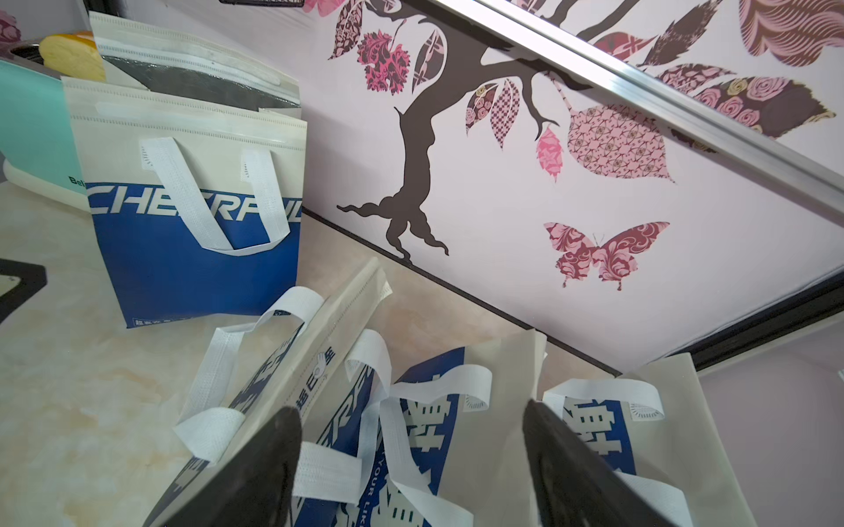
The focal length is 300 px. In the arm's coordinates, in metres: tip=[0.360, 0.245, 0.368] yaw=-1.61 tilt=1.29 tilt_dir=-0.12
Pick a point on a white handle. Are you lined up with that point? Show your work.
White handle: pixel (162, 160)
Going straight down, the gripper lands: below the picture
Gap right in the picture: about -0.210 m
Gap up in the picture: about 0.211 m
Picture right, in the arm's axes = (cos(yaw), sin(yaw)) = (cos(-1.61), sin(-1.61)) = (-0.039, -0.999)
Picture up, in the arm's axes = (-sin(yaw), cos(yaw)) = (0.999, -0.039)
Move = gap right * picture right + gap up * picture up = -0.210 * (-0.039, -0.999) + 0.211 * (0.999, -0.039) = (0.219, 0.202) m
Target = tip + move = (0.360, 0.245) + (0.219, 0.202) = (0.579, 0.447) m
Distance to move = sqrt(0.219^2 + 0.202^2) = 0.298 m
Lined up (within 0.02 m)? 0.298 >= 0.02, so no
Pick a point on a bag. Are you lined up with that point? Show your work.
Bag: pixel (194, 171)
Going straight down, the gripper lands: below the picture
Gap right in the picture: about -0.189 m
Gap up in the picture: about 0.219 m
Picture right, in the arm's axes = (cos(yaw), sin(yaw)) = (cos(-1.61), sin(-1.61)) = (-0.039, -0.999)
Picture up, in the arm's axes = (-sin(yaw), cos(yaw)) = (0.999, -0.039)
Move = gap right * picture right + gap up * picture up = -0.189 * (-0.039, -0.999) + 0.219 * (0.999, -0.039) = (0.226, 0.180) m
Target = tip + move = (0.360, 0.245) + (0.226, 0.180) = (0.586, 0.425) m
Distance to move = sqrt(0.226^2 + 0.180^2) = 0.289 m
Lined up (within 0.02 m)? 0.289 >= 0.02, so no
